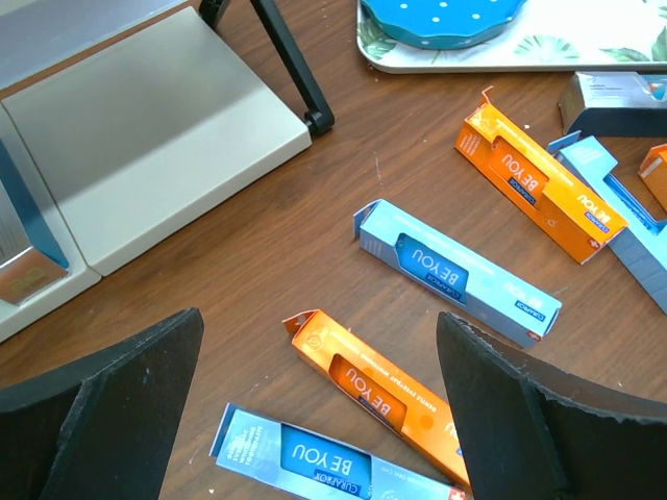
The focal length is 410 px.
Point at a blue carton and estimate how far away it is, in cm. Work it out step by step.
Location: (517, 309)
Edges: (355, 216), (549, 328)
Span in pixels = sqrt((549 - 355)^2 + (328 - 216)^2) = 224 px
True span ≈ 16.8 cm
Depth = focal length * true span / span in pixels = 410 * 16.8 / 224 = 30.8 cm
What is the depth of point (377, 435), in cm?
29.7
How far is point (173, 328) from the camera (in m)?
0.122
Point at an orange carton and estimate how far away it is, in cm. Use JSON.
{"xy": [390, 395], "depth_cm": 27.6}
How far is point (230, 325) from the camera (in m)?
0.338
